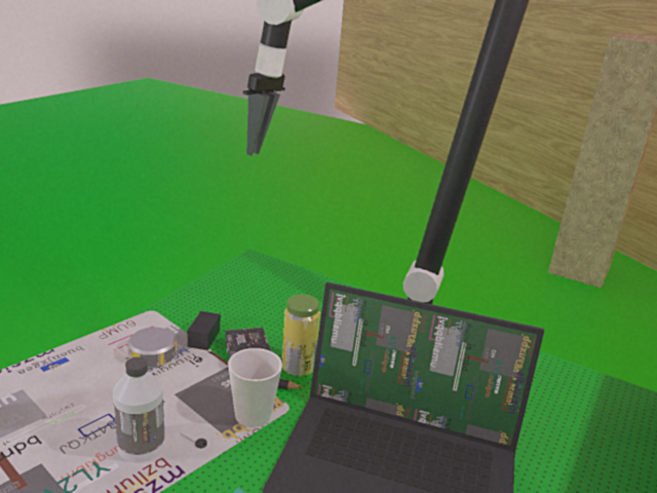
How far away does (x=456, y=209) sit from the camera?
108.7 centimetres

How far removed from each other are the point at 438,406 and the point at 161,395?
1.392 feet

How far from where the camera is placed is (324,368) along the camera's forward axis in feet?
3.381

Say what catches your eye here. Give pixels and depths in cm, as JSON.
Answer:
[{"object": "jar", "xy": [300, 335], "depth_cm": 107.2}, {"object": "can", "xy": [153, 345], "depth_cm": 110.1}]

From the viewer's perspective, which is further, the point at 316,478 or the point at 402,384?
the point at 402,384

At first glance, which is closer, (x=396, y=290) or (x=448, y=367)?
(x=448, y=367)

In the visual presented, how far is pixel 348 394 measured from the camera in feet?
3.378

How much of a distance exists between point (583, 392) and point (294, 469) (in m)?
0.563

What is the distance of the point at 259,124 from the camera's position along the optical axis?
1.144 m

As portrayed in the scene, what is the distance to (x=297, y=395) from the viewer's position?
1068mm

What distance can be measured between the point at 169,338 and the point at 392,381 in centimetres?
40.9

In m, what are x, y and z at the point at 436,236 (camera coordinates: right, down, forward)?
(0.189, -0.017, 1.110)

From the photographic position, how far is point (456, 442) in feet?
3.231

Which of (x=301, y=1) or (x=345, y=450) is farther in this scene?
(x=301, y=1)

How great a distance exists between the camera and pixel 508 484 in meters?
0.916

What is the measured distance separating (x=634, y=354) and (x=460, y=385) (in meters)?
1.954

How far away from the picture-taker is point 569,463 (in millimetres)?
982

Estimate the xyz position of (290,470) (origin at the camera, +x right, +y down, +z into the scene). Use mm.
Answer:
(-55, 321, 899)
